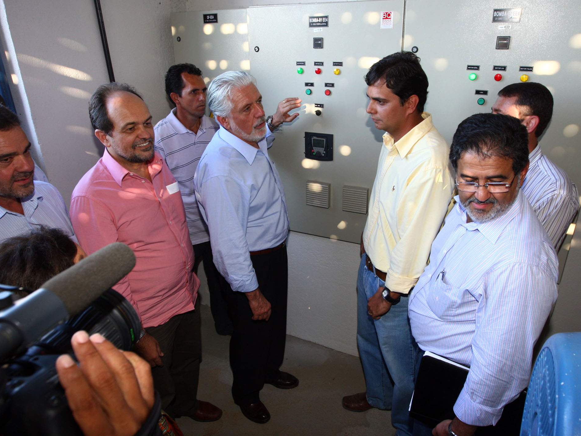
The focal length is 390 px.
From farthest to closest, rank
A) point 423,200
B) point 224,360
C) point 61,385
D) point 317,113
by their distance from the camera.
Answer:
point 224,360 → point 317,113 → point 423,200 → point 61,385

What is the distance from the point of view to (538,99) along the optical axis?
158cm

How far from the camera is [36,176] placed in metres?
1.86

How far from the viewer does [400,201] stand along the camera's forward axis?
156 cm

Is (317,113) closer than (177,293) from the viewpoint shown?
No

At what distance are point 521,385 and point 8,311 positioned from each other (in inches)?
49.8

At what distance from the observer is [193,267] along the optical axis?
202 cm

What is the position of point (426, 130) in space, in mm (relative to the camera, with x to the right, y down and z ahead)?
(561, -362, 1596)

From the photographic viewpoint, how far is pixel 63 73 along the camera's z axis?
218cm

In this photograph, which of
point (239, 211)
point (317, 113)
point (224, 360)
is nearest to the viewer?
point (239, 211)

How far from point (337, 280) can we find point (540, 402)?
1.88 meters

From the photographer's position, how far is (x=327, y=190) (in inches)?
90.8

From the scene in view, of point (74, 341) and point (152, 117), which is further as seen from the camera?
point (152, 117)

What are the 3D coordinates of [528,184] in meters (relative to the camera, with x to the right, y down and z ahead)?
(1.00, -0.14, 1.63)

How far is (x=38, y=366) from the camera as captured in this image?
539 millimetres

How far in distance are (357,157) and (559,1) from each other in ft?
3.51

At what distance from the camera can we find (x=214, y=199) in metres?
1.75

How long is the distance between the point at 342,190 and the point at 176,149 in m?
1.06

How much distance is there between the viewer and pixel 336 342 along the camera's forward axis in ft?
8.91

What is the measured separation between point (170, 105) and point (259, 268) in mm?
1607

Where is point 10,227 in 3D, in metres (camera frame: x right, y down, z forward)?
(-0.98, 0.03, 1.36)

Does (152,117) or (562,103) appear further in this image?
(152,117)

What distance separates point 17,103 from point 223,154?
1.22 metres
